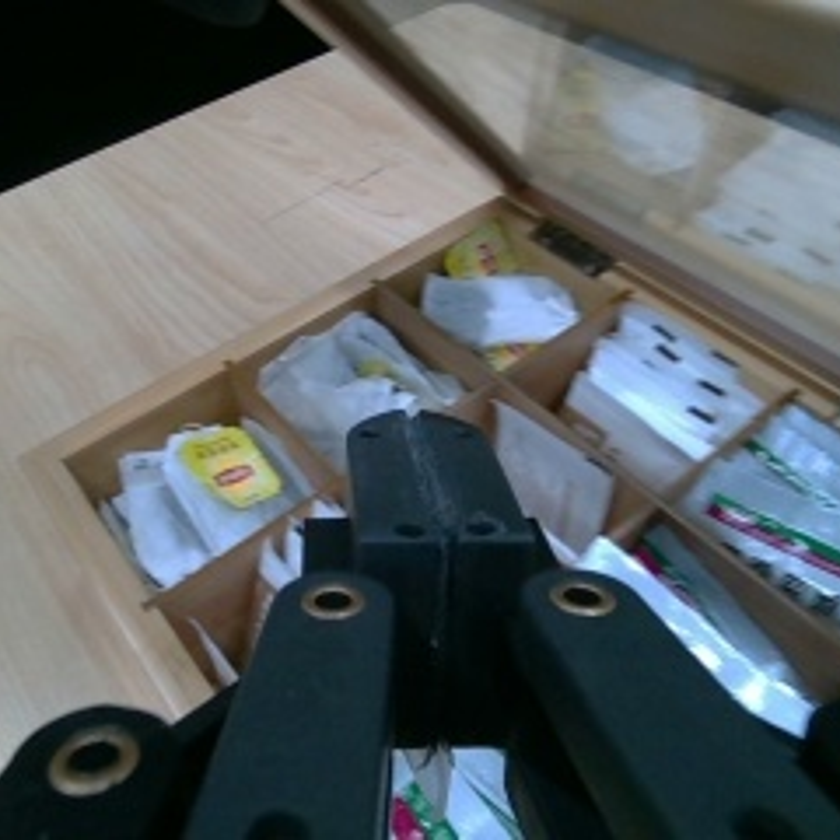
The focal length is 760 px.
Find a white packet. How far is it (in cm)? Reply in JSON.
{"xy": [512, 306], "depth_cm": 31.0}
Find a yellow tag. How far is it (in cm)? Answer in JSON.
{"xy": [225, 463], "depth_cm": 26.6}
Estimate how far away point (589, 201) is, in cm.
27.4
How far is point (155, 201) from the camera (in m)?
0.48
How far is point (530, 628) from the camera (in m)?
0.07
